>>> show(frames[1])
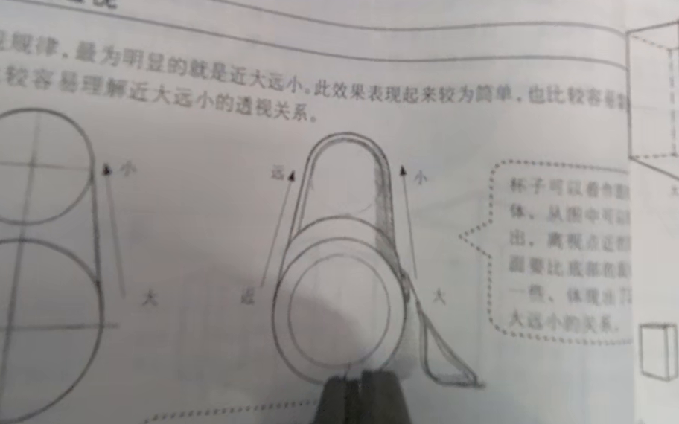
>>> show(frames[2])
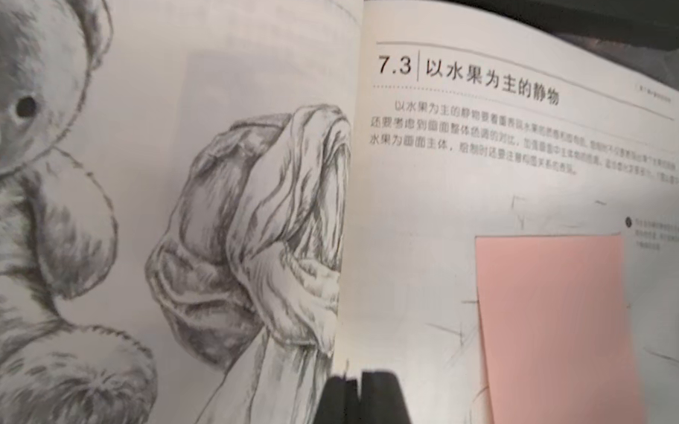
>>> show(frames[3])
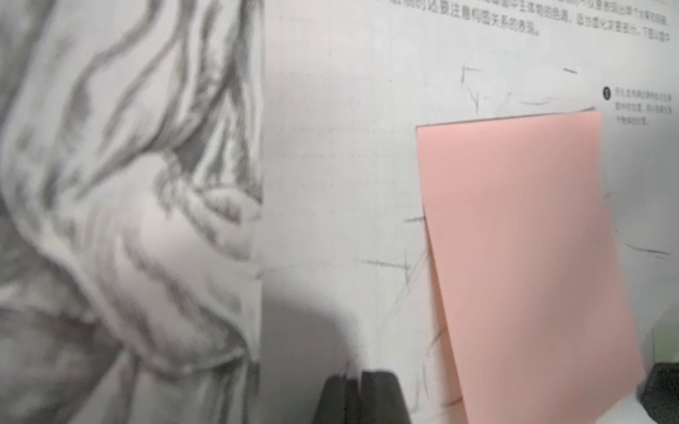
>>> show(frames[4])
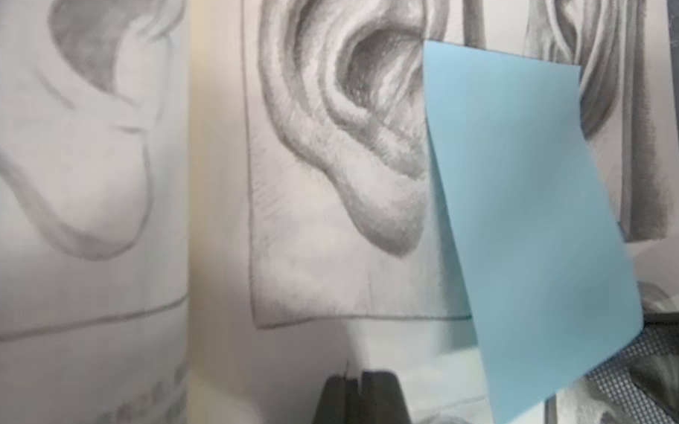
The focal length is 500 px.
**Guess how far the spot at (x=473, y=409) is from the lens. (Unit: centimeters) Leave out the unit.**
12.8

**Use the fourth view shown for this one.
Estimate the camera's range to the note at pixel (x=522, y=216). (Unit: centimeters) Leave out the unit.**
13.3

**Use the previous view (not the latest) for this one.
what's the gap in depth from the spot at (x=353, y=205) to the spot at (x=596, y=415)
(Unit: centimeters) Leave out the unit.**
4.9

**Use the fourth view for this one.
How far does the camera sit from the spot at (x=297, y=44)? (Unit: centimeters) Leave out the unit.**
9.7

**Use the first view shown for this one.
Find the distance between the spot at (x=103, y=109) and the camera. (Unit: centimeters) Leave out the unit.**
8.9

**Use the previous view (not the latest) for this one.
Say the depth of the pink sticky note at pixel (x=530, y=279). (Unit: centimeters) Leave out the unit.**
13.5

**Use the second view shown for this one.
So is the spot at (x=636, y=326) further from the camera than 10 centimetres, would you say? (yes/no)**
yes

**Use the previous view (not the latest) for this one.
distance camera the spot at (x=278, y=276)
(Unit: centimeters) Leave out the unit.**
9.7

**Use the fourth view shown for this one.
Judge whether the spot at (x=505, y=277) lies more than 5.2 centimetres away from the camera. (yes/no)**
yes

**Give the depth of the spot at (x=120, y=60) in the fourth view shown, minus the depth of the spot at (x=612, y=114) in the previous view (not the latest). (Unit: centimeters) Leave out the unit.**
-8.6

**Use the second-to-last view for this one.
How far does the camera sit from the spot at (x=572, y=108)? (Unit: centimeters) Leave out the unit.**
14.5

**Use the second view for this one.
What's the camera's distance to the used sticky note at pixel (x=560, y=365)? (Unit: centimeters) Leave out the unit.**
20.1

